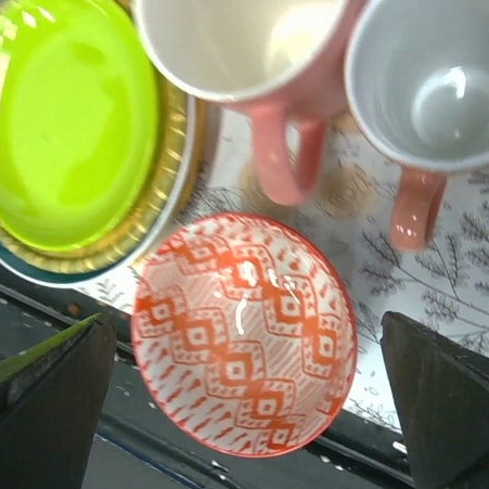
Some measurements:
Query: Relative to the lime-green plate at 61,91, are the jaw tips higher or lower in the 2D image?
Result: In the 2D image, the jaw tips appear lower than the lime-green plate at 61,91.
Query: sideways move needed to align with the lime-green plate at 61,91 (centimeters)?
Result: 11cm to the left, more or less.
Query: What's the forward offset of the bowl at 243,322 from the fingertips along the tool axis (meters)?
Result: The bowl at 243,322 is 0.07m ahead.
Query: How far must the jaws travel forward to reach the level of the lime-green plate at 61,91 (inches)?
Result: 7in from the fingertips.
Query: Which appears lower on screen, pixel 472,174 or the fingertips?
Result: The fingertips are lower in the 2D image.
